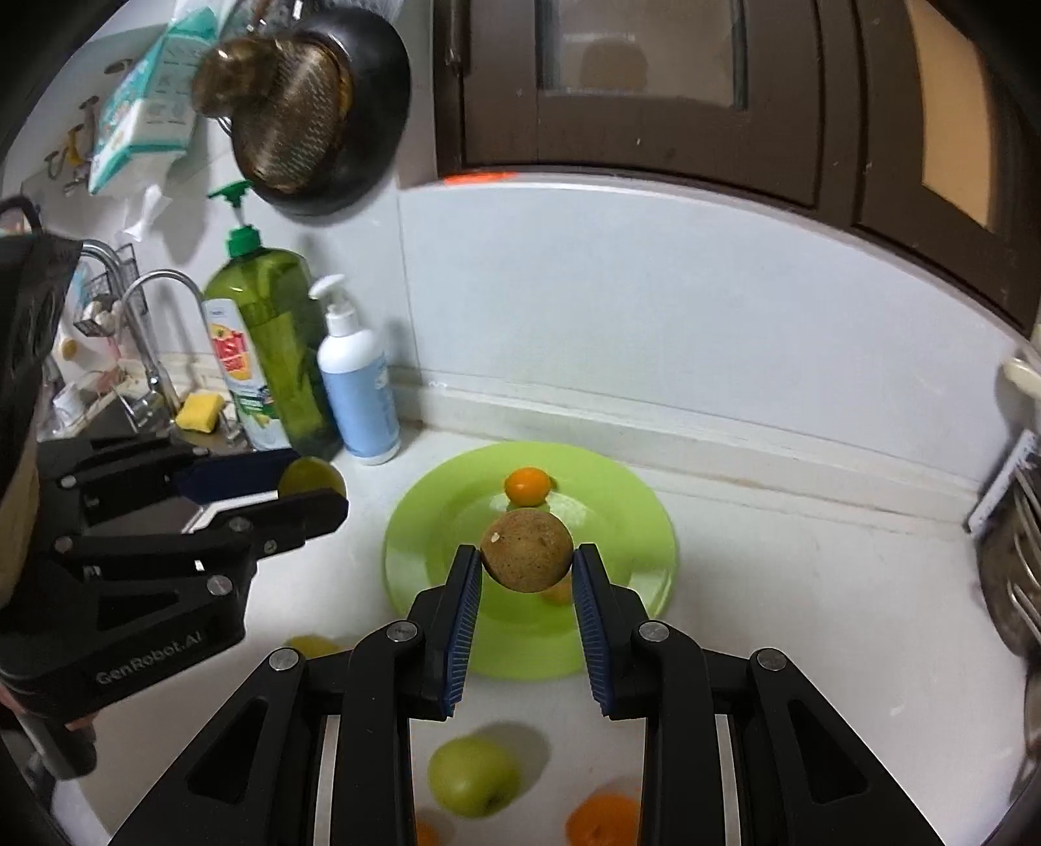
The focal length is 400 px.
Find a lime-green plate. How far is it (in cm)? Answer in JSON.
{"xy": [526, 638], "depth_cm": 24.0}
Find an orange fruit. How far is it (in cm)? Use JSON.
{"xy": [526, 486], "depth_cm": 32.0}
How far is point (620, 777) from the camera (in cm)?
17.1
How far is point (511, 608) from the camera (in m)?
0.262
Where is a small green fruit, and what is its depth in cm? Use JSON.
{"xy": [472, 774], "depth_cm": 14.4}
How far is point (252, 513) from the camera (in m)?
0.105
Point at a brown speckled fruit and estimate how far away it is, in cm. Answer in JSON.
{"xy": [526, 547], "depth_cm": 11.3}
